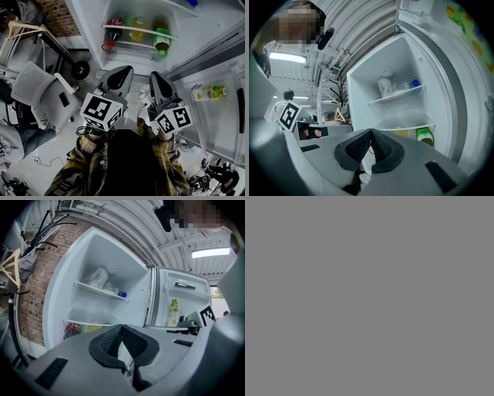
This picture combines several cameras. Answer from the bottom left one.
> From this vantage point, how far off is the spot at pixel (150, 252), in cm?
Around 116.6 cm.
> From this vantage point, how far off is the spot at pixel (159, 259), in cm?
Around 133.4 cm.
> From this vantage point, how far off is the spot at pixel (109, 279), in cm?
Around 59.9 cm.
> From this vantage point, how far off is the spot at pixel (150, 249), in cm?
Around 112.0 cm.
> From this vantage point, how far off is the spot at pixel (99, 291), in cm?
Around 34.1 cm.
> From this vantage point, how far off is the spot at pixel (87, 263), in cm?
Around 38.2 cm.
